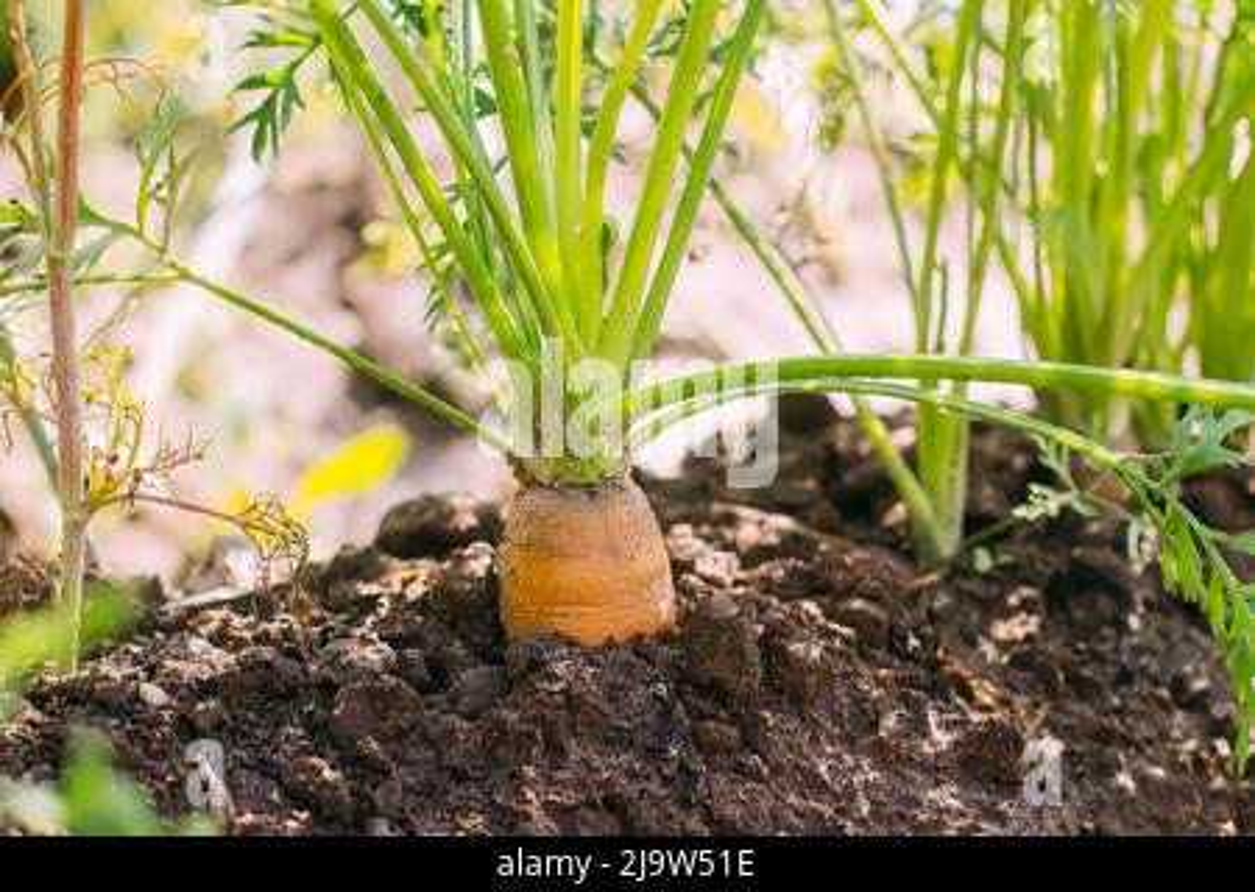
**Which is nearest the camera out of the orange carrot root and the yellow leaf?
A) the yellow leaf
B) the orange carrot root**
B)

**How wide should I open the fingers to get around the orange carrot root?
A) 0.02 meters
B) 0.04 meters**
B)

**what is distance of the thin green stalk seen at 829,347 to the camera
A) 1.63 meters
B) 0.76 meters**
B)

**How long is the yellow leaf physically?
A) 0.09 meters
B) 0.17 meters
C) 0.04 meters
D) 0.33 meters**
C)

**For this image, determine the depth of the green plant stem seen at 324,347.
A) 1.11 meters
B) 0.61 meters
C) 0.33 meters**
B)

**From the thin green stalk seen at 829,347, how far is the green plant stem seen at 324,347?
A) 0.36 meters
B) 0.20 meters
C) 0.06 meters
D) 0.11 meters**
B)

